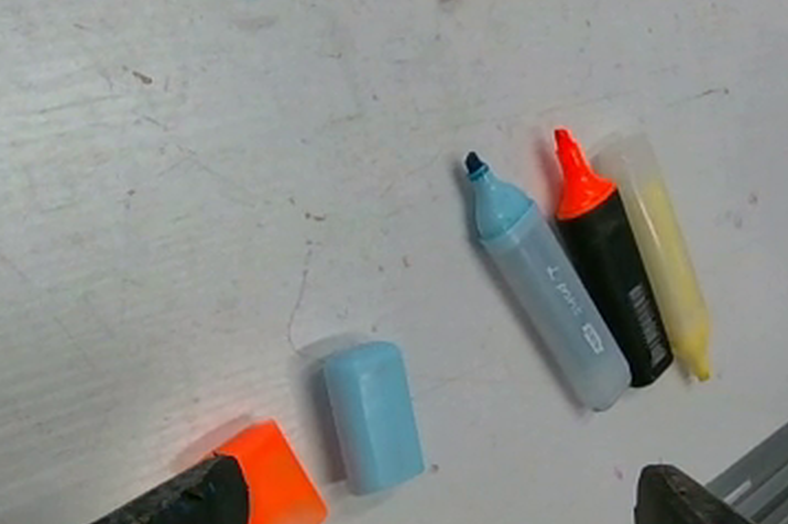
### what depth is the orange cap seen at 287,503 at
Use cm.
23.0 cm from the camera.

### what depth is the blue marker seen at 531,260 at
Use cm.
28.2 cm from the camera.

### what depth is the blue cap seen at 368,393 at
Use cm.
24.1 cm from the camera.

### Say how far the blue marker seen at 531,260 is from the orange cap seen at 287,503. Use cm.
My estimate is 11.2 cm.

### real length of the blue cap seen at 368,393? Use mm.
Probably 41 mm.

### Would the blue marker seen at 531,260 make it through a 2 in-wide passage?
Yep.

